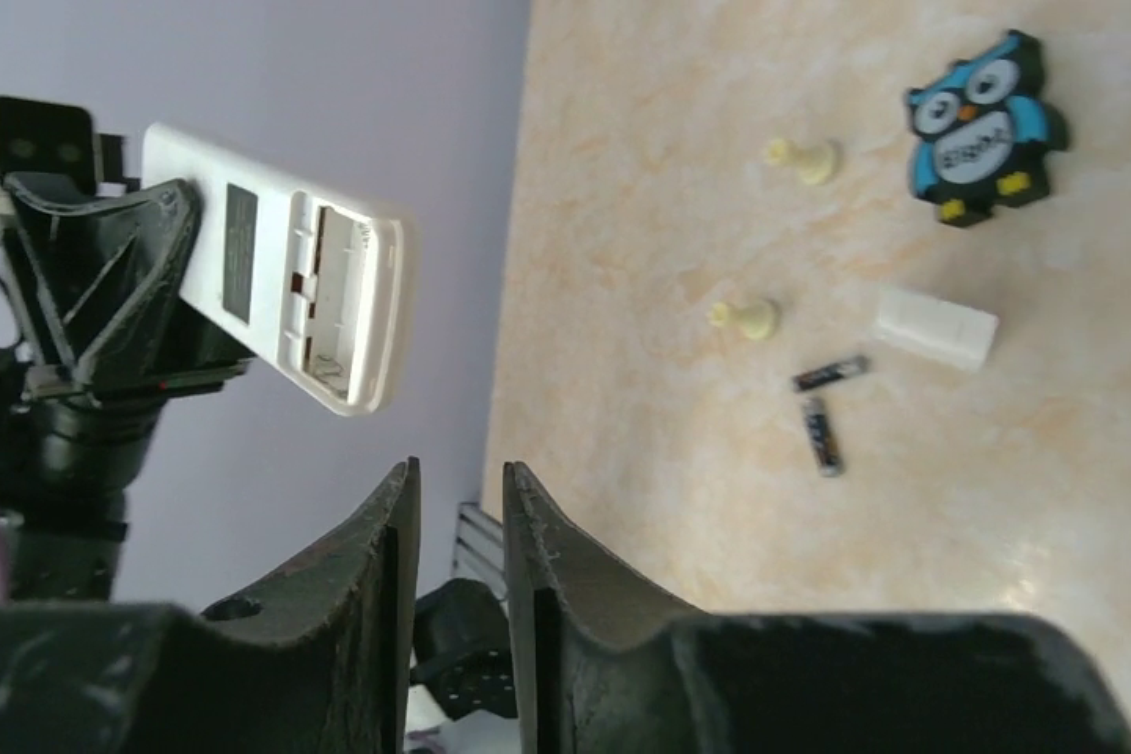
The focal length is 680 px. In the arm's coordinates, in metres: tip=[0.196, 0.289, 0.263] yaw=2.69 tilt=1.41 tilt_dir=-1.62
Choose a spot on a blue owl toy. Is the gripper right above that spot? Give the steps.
Blue owl toy: at (985, 126)
Going straight down, the gripper lands at: (1108, 514)
Offset right in the picture ≈ 0.002 m
Offset up in the picture ≈ 0.158 m
Picture right, in the arm's axes = (cos(yaw), sin(yaw)) = (cos(2.69), sin(2.69)) = (-0.900, 0.436)
Picture up, in the arm's axes = (-sin(yaw), cos(yaw)) = (-0.436, -0.900)
Move = offset right * picture right + offset up * picture up = 0.002 * (-0.900, 0.436) + 0.158 * (-0.436, -0.900) = (-0.071, -0.141) m
New position = tip + move = (0.196, 0.289) + (-0.071, -0.141) = (0.125, 0.148) m
Length of the move = sqrt((-0.071)^2 + (-0.141)^2) = 0.158 m
Lined up (within 0.02 m)? 0.158 >= 0.02, so no
